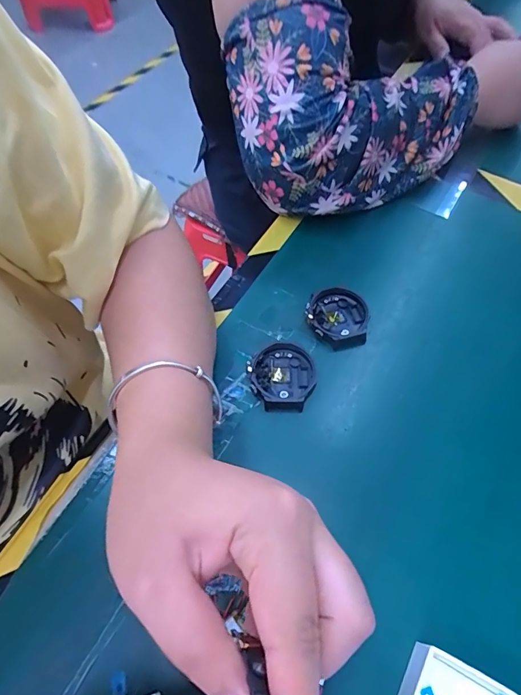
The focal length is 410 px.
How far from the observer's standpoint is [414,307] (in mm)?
346

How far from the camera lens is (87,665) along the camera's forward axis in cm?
21.6

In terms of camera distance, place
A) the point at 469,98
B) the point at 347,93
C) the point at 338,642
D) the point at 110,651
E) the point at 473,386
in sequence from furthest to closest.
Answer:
the point at 469,98 > the point at 347,93 > the point at 473,386 > the point at 110,651 > the point at 338,642

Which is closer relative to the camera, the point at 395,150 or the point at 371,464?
the point at 371,464

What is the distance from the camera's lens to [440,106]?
1.298 ft

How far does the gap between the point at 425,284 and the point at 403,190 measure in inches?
4.49

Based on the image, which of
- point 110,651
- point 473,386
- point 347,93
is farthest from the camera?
point 347,93

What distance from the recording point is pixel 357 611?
0.412ft

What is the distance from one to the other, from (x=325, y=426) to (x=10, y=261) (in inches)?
8.76

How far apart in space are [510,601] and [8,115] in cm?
37.7

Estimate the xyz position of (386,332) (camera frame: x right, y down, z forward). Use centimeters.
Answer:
(10.4, -1.1, 33.1)

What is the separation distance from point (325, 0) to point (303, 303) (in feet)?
0.724

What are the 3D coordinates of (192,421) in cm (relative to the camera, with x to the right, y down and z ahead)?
(-3.7, 4.2, 22.8)

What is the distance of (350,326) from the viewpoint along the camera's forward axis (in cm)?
33.4

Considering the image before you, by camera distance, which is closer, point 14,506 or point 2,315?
point 2,315

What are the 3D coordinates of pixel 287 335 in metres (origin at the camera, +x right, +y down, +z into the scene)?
(0.023, -0.008, 0.330)

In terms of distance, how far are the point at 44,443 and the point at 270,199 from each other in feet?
0.923

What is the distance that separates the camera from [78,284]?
0.839ft

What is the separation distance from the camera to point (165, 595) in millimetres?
132

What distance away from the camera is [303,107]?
0.334 metres

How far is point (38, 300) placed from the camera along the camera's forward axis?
28.7cm

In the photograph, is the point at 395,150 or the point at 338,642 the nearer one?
the point at 338,642

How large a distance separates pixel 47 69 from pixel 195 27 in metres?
0.327
